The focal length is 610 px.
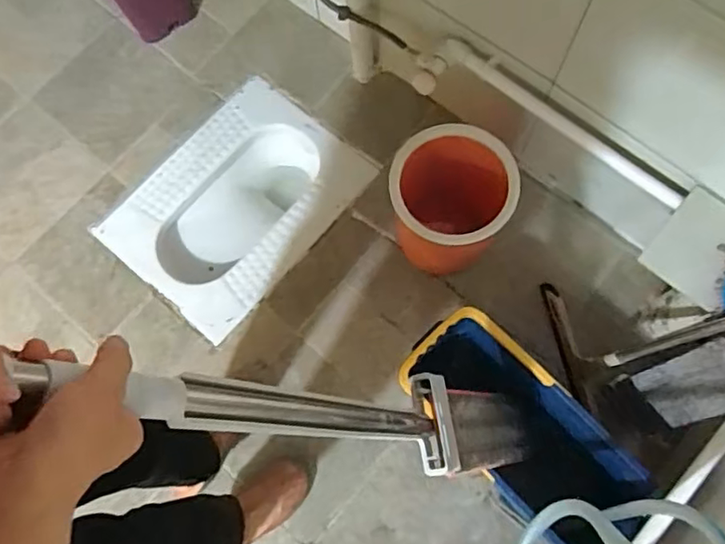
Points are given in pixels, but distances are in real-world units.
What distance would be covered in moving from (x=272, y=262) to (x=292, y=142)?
291mm

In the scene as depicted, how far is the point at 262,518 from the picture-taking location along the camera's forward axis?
1105mm

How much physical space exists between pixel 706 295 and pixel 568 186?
1.229 ft

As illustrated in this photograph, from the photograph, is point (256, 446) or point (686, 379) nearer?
point (686, 379)

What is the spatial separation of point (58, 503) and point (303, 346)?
0.938m

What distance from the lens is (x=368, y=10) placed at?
1.185 m

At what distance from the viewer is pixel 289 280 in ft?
4.199

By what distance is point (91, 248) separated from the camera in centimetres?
130.2

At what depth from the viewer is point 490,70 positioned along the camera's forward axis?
1.108 meters

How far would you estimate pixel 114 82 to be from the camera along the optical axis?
1.388m

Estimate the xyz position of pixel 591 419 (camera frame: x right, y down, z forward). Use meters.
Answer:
(0.374, 0.241, 1.000)

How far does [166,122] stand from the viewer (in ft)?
4.475

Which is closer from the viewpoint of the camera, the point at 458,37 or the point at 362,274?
the point at 458,37

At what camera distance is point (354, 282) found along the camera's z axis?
4.156 feet

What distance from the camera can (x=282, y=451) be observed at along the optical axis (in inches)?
46.47

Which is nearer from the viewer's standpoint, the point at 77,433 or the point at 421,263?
the point at 77,433

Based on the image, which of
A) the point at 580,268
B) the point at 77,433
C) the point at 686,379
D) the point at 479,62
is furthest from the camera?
the point at 580,268

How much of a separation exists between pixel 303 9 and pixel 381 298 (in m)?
0.729

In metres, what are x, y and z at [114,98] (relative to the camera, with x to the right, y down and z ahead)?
(-0.562, -0.394, 1.385)

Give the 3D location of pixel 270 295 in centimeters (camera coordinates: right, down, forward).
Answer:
(-19.0, 4.9, 127.1)

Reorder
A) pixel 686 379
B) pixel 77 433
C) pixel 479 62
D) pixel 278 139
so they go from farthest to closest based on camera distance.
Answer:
1. pixel 278 139
2. pixel 479 62
3. pixel 686 379
4. pixel 77 433

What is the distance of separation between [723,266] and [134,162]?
1.154 m

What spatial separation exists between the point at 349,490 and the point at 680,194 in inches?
30.66
